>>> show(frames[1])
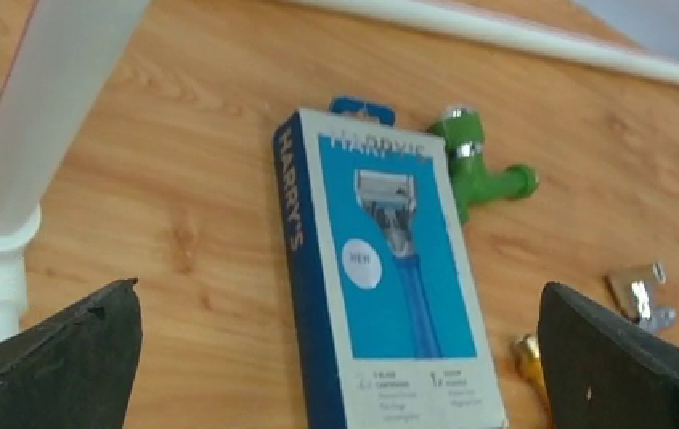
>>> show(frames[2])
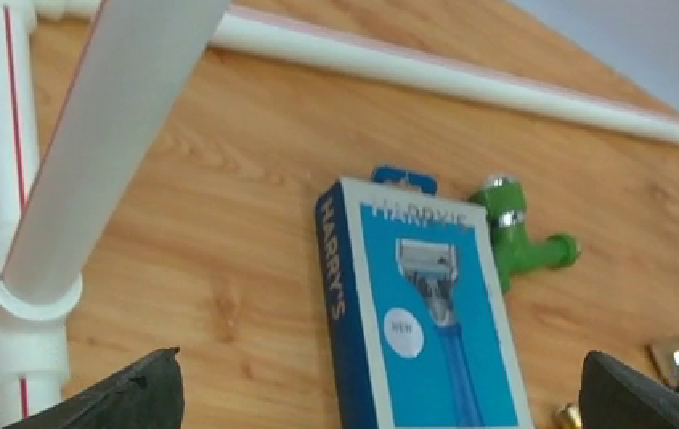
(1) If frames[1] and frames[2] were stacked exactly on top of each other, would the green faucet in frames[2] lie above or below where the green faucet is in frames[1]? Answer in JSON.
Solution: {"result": "below"}
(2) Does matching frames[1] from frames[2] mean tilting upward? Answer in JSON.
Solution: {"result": "no"}
